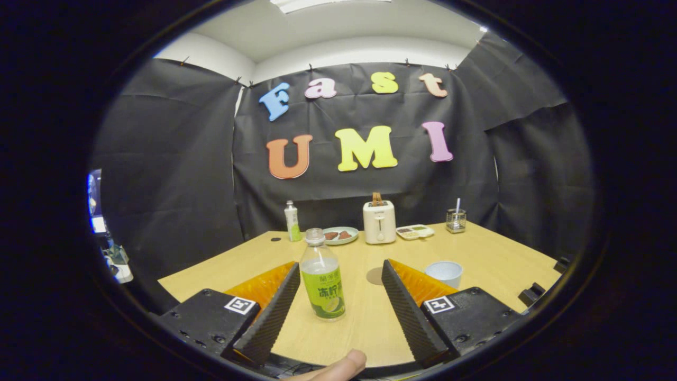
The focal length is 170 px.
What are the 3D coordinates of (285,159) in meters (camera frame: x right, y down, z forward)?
(-0.358, -0.244, 0.991)

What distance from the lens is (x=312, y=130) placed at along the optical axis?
985 millimetres

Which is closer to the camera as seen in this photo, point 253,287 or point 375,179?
point 253,287

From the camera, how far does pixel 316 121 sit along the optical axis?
0.982m

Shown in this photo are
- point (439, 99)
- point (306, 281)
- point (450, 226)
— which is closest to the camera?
point (306, 281)

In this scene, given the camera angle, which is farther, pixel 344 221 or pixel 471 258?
pixel 344 221

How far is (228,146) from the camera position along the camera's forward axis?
36.02 inches

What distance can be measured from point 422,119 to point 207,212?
4.793 feet

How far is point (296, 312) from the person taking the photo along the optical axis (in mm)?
247

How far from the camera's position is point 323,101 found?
972 millimetres

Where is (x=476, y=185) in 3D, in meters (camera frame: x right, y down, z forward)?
(0.865, -0.064, 0.851)

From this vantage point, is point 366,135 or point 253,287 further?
point 366,135

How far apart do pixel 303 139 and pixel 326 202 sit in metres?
0.467

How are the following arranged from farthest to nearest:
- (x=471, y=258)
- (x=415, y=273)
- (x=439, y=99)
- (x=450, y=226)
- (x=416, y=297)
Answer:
(x=439, y=99) > (x=450, y=226) > (x=471, y=258) > (x=415, y=273) > (x=416, y=297)

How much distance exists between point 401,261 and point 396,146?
29.10 inches

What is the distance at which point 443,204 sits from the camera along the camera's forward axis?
0.892 meters

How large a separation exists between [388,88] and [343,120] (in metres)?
0.440

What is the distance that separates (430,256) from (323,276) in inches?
15.25

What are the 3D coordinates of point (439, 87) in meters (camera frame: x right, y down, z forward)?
(0.721, -0.919, 0.868)

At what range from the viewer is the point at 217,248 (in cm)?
75.3

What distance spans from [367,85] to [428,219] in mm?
1076

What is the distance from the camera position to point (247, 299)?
7.0 centimetres

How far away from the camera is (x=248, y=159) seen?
3.191ft
